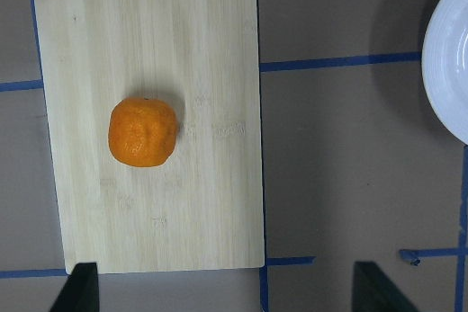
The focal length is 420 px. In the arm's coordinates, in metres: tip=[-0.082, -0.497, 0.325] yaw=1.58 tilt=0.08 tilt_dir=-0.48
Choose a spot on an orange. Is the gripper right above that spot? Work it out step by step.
Orange: pixel (142, 123)
Spot straight below the gripper: (210, 124)
Error right in the image: about -0.068 m
Error up in the image: about 0.014 m
Image right, in the arm's axes = (cos(yaw), sin(yaw)) = (cos(1.58), sin(1.58)) = (-0.009, 1.000)
Image up, in the arm's axes = (-sin(yaw), cos(yaw)) = (-1.000, -0.009)
Move = error right * image right + error up * image up = -0.068 * (-0.009, 1.000) + 0.014 * (-1.000, -0.009) = (-0.013, -0.068) m
New position = tip + move = (-0.082, -0.497) + (-0.013, -0.068) = (-0.095, -0.565) m
Distance to move = sqrt((-0.013)^2 + (-0.068)^2) = 0.069 m
Lined up (within 0.02 m)? 0.069 >= 0.02, so no
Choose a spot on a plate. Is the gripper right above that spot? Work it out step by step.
Plate: pixel (448, 58)
Spot straight below the gripper: (210, 124)
Error right in the image: about 0.251 m
Error up in the image: about 0.072 m
Image right, in the arm's axes = (cos(yaw), sin(yaw)) = (cos(1.58), sin(1.58)) = (-0.009, 1.000)
Image up, in the arm's axes = (-sin(yaw), cos(yaw)) = (-1.000, -0.009)
Move = error right * image right + error up * image up = 0.251 * (-0.009, 1.000) + 0.072 * (-1.000, -0.009) = (-0.074, 0.250) m
New position = tip + move = (-0.082, -0.497) + (-0.074, 0.250) = (-0.156, -0.247) m
Distance to move = sqrt((-0.074)^2 + 0.250^2) = 0.261 m
Lined up (within 0.02 m)? 0.261 >= 0.02, so no
